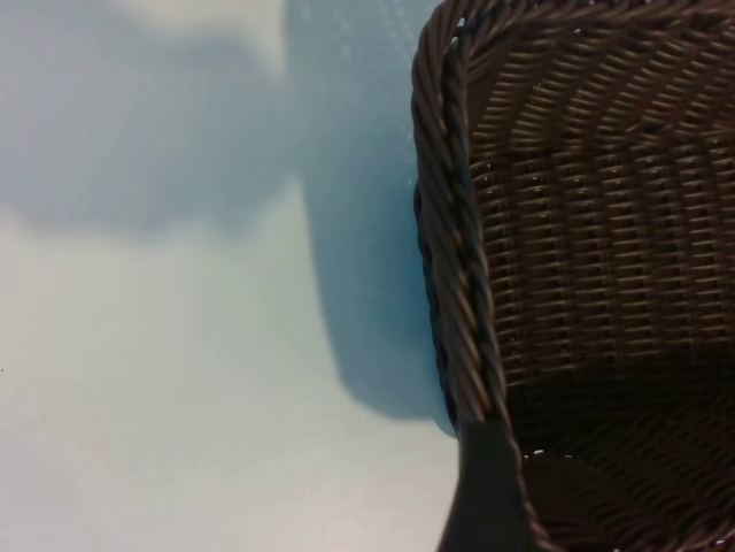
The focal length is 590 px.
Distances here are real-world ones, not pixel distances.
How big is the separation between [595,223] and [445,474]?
0.361ft

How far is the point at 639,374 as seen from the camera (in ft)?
0.756

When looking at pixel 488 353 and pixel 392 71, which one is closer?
pixel 488 353

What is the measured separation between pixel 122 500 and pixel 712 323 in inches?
8.90

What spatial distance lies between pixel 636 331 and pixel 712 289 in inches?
1.50

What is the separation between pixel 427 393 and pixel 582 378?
59 mm

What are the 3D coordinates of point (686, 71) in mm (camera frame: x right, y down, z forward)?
(105, -64, 203)

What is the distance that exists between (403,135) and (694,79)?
103 mm

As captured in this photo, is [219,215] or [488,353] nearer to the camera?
[488,353]

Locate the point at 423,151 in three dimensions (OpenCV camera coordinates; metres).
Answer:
(0.012, -0.028, 0.153)

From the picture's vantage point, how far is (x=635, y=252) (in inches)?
9.13

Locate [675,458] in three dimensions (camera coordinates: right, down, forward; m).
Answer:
(0.104, 0.068, 0.208)

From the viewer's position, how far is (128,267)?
0.196 metres

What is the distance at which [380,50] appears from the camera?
0.224 metres

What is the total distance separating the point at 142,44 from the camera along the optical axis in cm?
20.2

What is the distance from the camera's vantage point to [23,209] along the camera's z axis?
0.621ft

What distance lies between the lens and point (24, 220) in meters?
0.189

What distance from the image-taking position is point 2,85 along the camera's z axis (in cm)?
19.0

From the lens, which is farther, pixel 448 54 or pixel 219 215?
pixel 219 215

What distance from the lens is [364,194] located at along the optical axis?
21.9 centimetres

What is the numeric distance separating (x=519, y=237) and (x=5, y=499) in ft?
0.620
